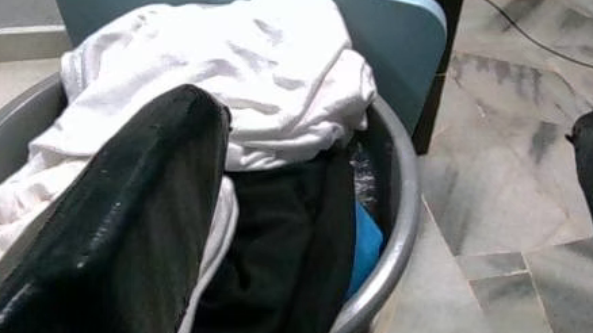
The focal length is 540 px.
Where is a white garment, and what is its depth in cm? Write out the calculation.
Pixel: (272, 54)
Edges: (62, 79), (371, 79)
Size in the image = 371 - 62 = 309 px
Physical size: about 25.8 cm
Depth = focal length * physical size / size in the image = 540 * 25.8 / 309 = 45.1 cm
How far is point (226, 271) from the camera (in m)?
0.326
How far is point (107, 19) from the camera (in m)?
0.540
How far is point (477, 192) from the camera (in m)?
1.173
